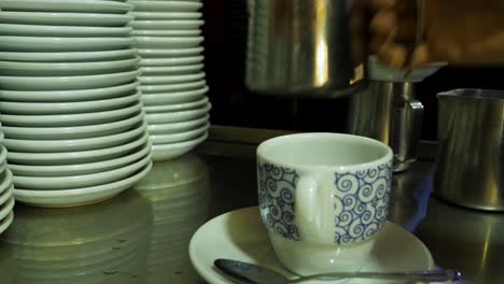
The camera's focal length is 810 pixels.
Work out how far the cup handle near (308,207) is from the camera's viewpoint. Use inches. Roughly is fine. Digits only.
18
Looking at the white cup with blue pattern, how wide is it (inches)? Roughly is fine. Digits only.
3
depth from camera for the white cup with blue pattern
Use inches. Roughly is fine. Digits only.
18
